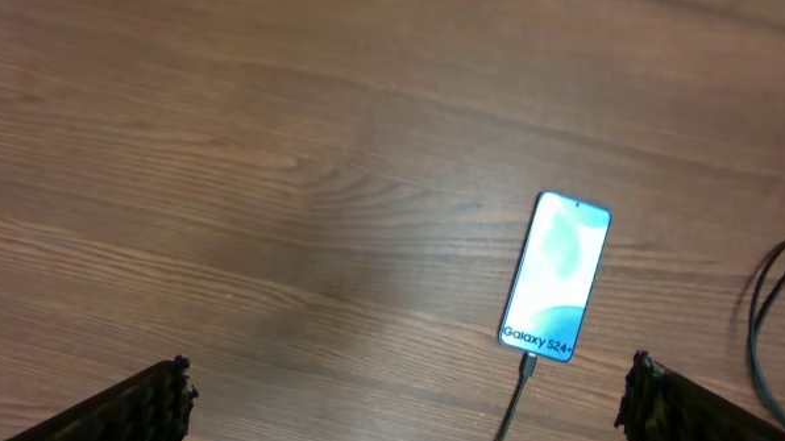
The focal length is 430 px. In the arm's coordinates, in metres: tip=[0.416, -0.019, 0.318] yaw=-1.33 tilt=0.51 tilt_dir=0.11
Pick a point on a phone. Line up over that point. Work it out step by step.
Phone: at (569, 225)
Spot straight below the gripper: (368, 285)
Offset right in the picture ≈ 0.197 m
Offset up in the picture ≈ 0.061 m
Picture right, in the arm's axes = (cos(yaw), sin(yaw)) = (cos(-1.33), sin(-1.33)) = (0.238, -0.971)
Picture up, in the arm's axes = (-sin(yaw), cos(yaw)) = (0.971, 0.238)
Move = offset right × picture right + offset up × picture up = 0.197 × (0.238, -0.971) + 0.061 × (0.971, 0.238) = (0.106, -0.177) m
Target = tip + move = (0.416, -0.019) + (0.106, -0.177) = (0.522, -0.196) m
Length of the move = √(0.106² + (-0.177)²) = 0.206 m
Already lined up (within 0.02 m)? 0.206 ≥ 0.02, so no
